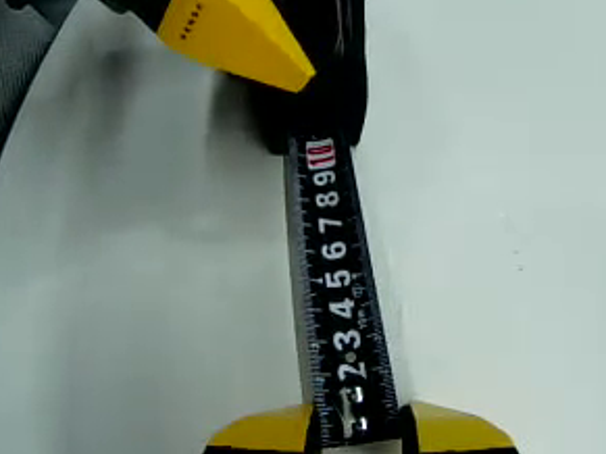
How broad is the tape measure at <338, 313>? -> Close to 0.024 meters.
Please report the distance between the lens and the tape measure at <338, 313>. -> The depth is 0.125 meters.
